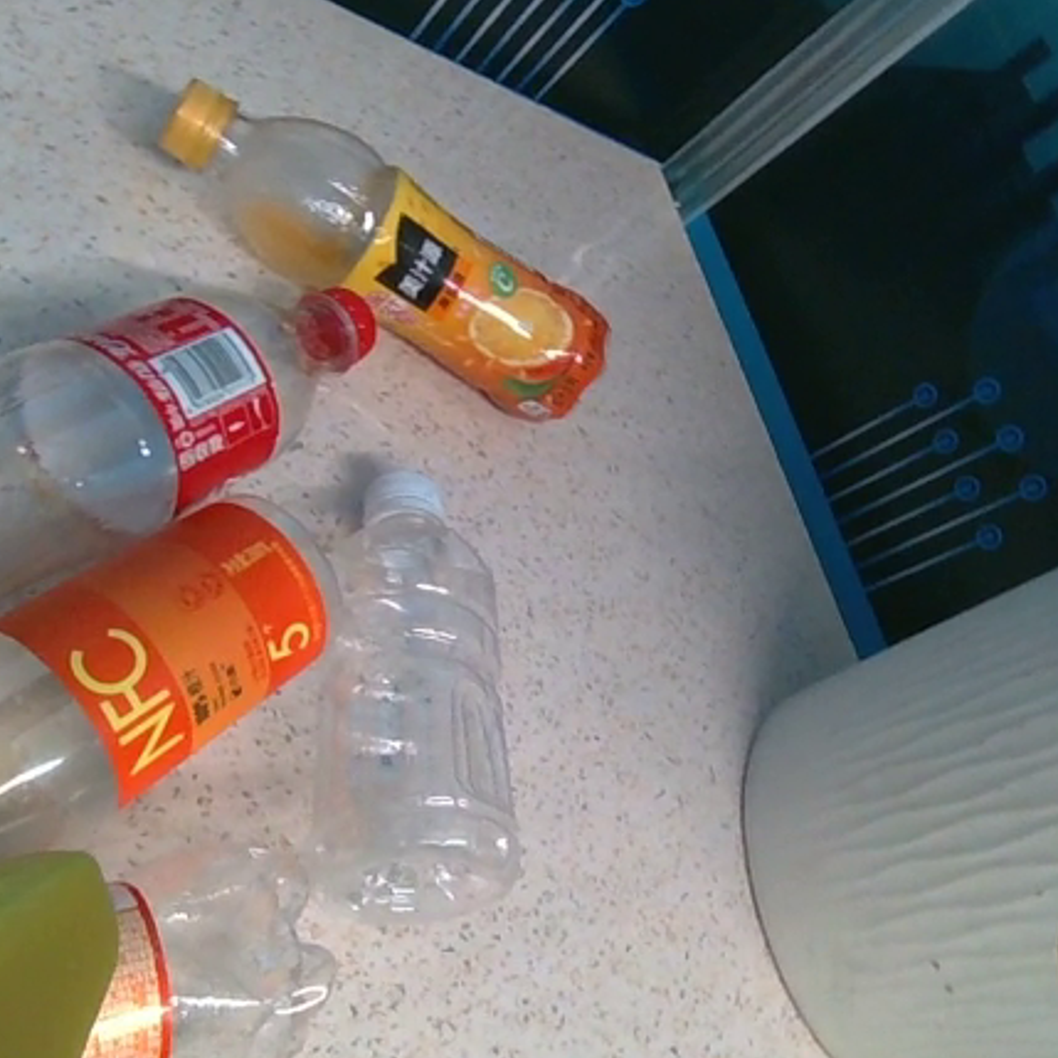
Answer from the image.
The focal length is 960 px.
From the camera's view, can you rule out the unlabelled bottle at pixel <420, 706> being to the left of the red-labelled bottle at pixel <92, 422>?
yes

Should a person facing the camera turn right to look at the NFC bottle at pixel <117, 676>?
yes

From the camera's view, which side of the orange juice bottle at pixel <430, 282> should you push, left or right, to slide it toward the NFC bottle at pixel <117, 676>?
right

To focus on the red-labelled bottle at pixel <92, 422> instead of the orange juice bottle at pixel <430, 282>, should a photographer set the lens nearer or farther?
nearer

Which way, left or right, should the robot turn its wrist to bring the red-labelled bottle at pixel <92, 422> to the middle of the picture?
left

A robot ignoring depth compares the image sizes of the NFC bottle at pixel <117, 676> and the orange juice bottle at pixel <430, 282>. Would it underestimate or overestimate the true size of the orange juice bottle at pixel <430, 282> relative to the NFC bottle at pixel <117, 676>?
underestimate

